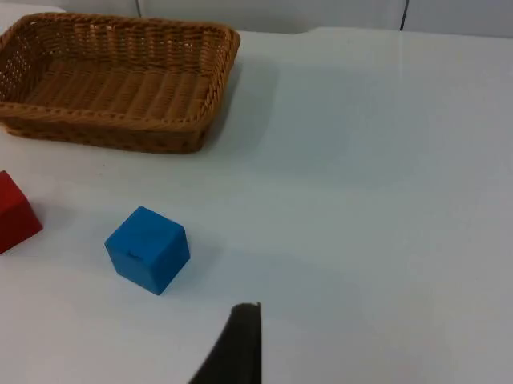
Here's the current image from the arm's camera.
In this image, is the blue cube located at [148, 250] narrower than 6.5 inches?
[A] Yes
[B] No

A

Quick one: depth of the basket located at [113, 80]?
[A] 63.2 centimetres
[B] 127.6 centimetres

A

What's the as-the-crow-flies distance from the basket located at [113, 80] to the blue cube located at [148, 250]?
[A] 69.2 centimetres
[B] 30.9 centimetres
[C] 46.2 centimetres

B

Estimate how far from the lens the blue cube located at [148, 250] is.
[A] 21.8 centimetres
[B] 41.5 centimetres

B

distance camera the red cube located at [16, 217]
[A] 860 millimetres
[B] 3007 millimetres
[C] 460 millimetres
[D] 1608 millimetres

C

